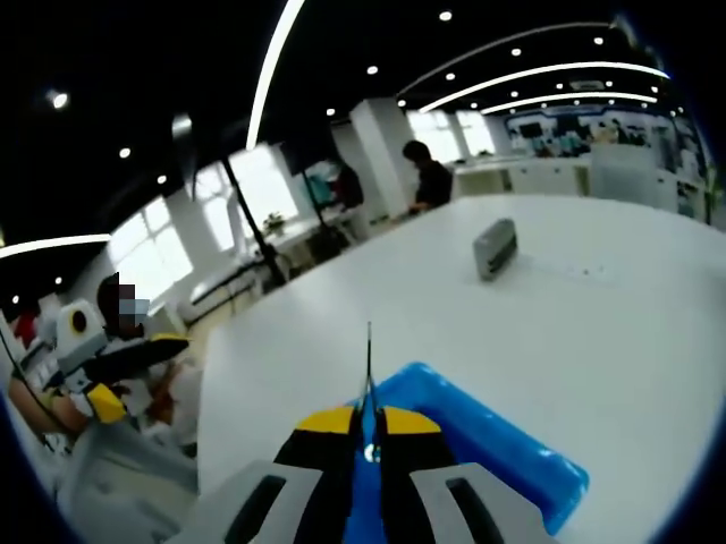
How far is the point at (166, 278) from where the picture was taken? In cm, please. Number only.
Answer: 310.3
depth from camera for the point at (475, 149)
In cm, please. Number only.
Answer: 486.2
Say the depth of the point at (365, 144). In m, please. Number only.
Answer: 3.522
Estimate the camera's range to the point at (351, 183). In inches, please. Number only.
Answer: 96.6
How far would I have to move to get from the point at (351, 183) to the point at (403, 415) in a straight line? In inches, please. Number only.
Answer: 105.1
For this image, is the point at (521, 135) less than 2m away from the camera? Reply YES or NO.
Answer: NO
